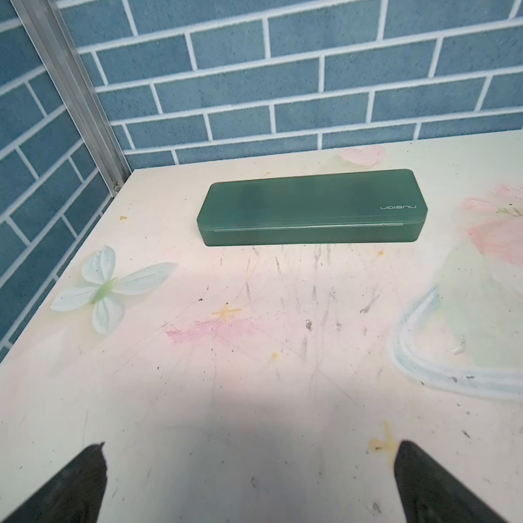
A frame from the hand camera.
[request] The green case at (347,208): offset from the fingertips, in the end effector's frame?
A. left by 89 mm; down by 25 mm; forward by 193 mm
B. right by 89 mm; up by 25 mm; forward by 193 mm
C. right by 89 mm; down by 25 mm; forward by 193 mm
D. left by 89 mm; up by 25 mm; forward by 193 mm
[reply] B.
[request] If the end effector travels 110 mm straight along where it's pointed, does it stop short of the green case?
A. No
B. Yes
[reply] B.
